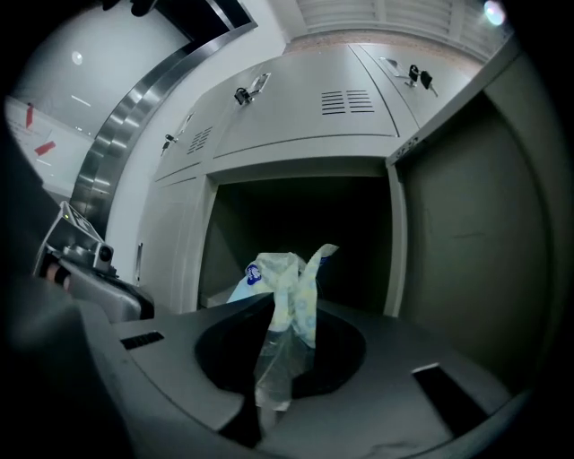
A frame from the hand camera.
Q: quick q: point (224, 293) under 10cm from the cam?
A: no
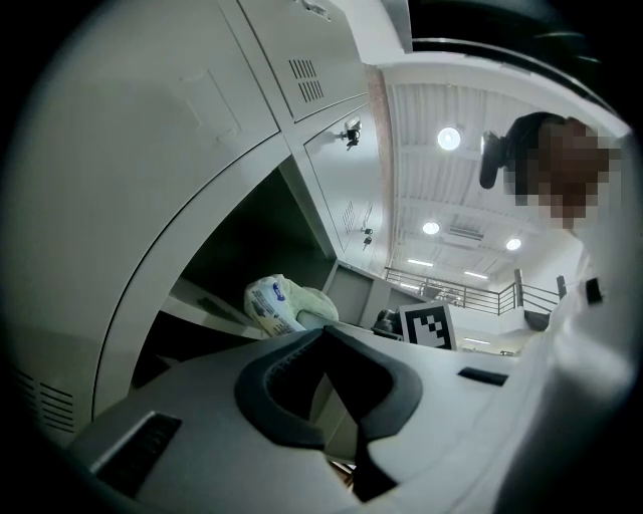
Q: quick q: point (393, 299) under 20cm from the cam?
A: no
